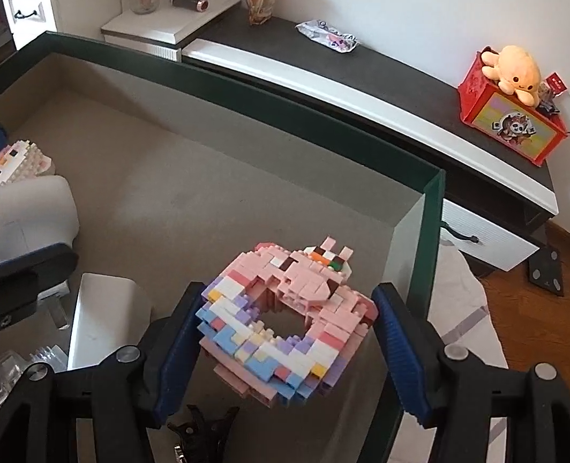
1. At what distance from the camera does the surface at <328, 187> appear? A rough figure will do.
7 in
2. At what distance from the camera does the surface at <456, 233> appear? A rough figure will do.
37 in
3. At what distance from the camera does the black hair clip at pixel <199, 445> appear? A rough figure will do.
4 in
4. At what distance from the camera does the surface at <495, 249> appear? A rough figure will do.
37 in
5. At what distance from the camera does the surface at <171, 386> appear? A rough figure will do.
3 in
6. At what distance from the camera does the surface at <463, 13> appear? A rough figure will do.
29 in
